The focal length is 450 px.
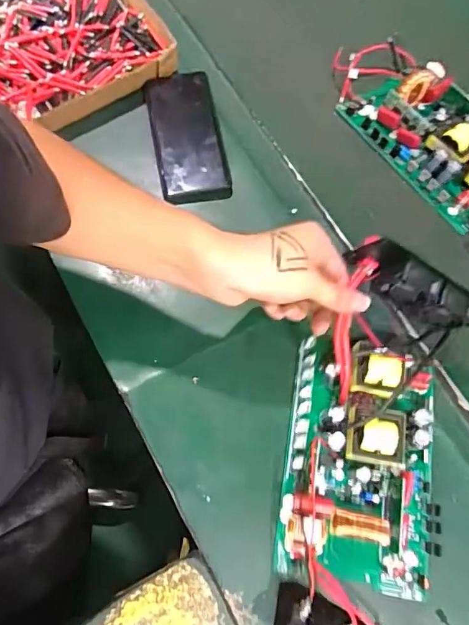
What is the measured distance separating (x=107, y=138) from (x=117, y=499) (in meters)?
0.782

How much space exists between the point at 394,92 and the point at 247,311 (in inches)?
12.47

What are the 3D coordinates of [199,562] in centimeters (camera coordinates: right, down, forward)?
(-3.3, 21.4, 36.5)

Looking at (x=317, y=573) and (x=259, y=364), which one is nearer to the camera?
(x=317, y=573)

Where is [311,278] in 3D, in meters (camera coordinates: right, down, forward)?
(0.054, -0.024, 0.356)

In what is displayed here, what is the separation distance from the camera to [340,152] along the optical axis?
665 mm

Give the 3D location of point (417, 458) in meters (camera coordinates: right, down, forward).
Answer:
(0.156, 0.132, 0.414)

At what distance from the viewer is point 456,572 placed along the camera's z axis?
0.397m

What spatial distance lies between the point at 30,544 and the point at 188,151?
1.526 feet

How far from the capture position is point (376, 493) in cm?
39.9

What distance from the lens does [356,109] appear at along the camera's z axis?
58.1 centimetres

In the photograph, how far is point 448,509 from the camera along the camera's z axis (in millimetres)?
416

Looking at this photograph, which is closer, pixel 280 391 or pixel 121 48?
pixel 280 391

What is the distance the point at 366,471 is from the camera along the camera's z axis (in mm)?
392

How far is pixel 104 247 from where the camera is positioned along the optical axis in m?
0.342

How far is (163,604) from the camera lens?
0.349 meters

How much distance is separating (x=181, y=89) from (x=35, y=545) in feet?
1.785

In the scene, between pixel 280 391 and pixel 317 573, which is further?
pixel 280 391

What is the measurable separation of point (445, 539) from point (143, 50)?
1.992 feet

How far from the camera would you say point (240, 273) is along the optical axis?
1.130 feet

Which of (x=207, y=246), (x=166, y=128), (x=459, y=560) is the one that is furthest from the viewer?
(x=166, y=128)

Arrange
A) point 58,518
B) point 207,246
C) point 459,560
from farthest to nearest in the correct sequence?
point 58,518 > point 459,560 > point 207,246

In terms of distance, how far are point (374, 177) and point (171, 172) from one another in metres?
0.313
